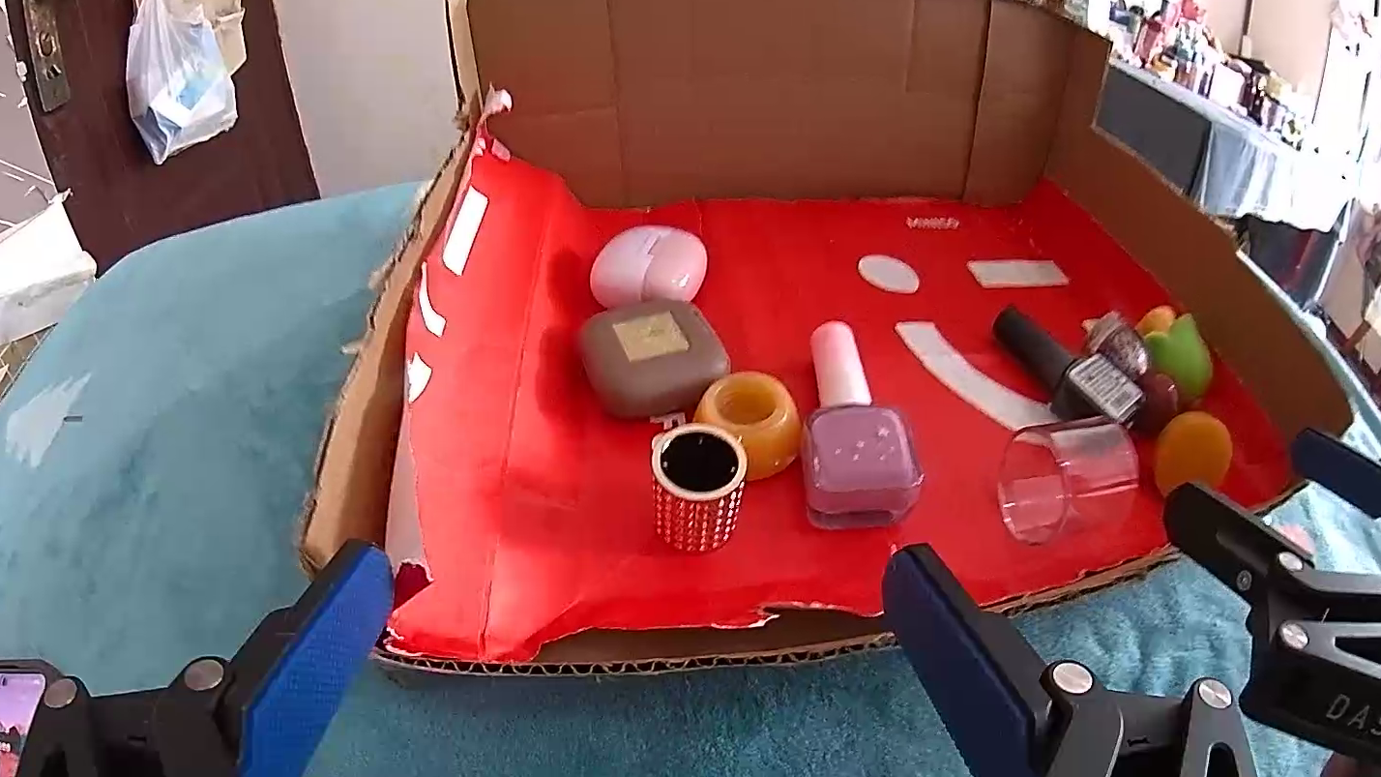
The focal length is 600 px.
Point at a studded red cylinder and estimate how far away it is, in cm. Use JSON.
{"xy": [696, 496], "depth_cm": 15.1}
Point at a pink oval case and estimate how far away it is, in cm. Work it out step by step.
Pixel: (648, 266)
Opposite edges: (591, 270), (707, 259)
Size in the image = sqrt((707 - 591)^2 + (270 - 259)^2) = 117 px
Real size: about 4.8 cm
Distance = focal length * real size / size in the image = 600 * 4.8 / 117 = 24.6 cm
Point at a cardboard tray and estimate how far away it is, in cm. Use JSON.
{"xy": [783, 80], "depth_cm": 28.0}
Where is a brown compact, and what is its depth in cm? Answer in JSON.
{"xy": [650, 356], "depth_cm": 20.6}
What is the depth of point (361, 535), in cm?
11.8
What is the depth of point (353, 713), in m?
0.135
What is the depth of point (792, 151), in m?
0.309
